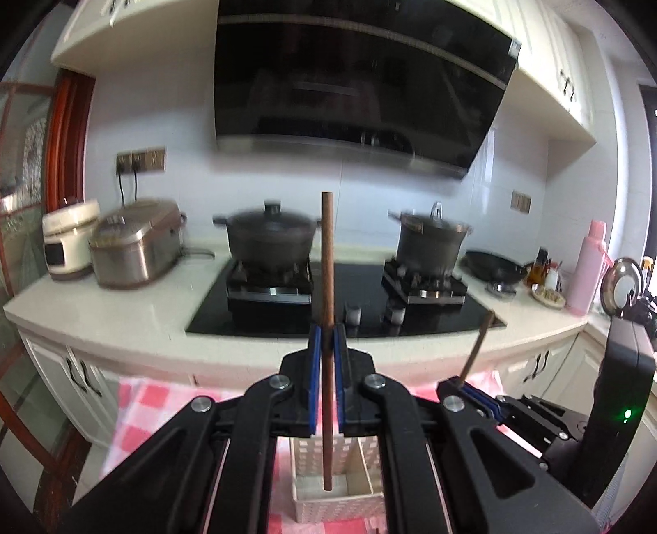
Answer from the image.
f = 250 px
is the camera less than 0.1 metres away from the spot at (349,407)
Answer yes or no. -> yes
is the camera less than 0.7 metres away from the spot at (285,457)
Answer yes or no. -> yes
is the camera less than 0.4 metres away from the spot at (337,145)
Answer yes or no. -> no
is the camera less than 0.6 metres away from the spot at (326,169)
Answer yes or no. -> no
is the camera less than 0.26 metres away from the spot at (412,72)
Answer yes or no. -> no
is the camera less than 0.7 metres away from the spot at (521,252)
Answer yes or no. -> no
